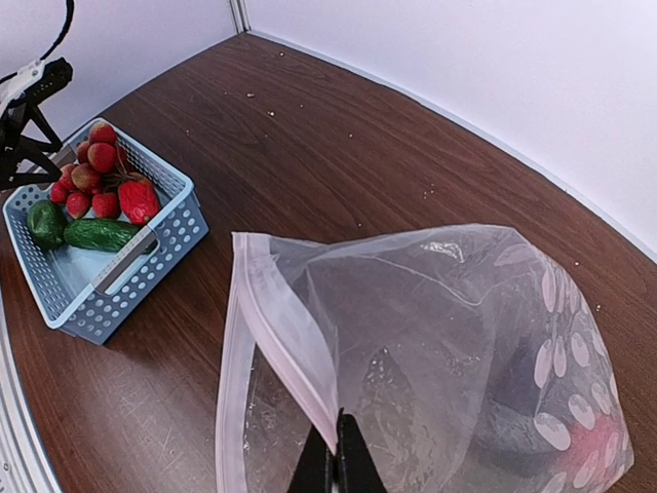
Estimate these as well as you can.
so where's the red pepper relative to the camera? x, y, z please, in millimetres, axes x right, y down, z forward.
Answer:
(-238, -59, 376)
